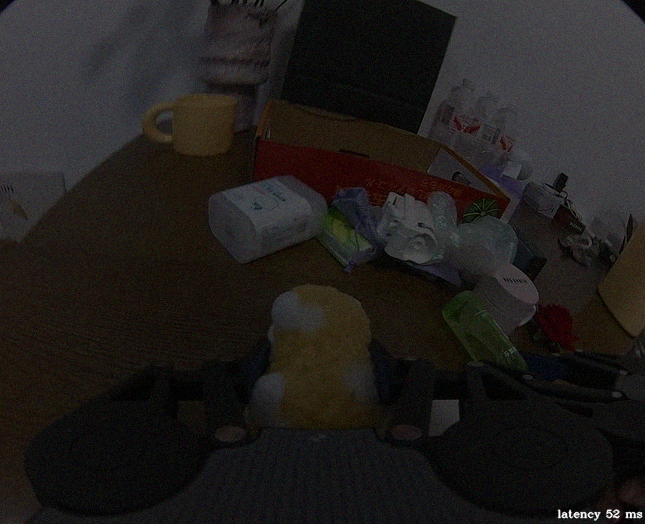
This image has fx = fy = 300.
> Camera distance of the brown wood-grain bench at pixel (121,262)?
0.199 m
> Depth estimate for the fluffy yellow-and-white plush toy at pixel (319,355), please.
0.108 m
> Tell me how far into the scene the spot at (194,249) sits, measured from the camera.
0.230 m
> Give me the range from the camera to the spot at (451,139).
0.557 m
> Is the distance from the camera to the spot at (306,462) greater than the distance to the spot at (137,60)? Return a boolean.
False
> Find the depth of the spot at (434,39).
0.365 m
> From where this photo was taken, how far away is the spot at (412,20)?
0.347 m
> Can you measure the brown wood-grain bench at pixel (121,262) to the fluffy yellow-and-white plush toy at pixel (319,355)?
0.183 m
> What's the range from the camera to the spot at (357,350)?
0.113 m
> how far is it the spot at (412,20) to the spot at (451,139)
0.276 m
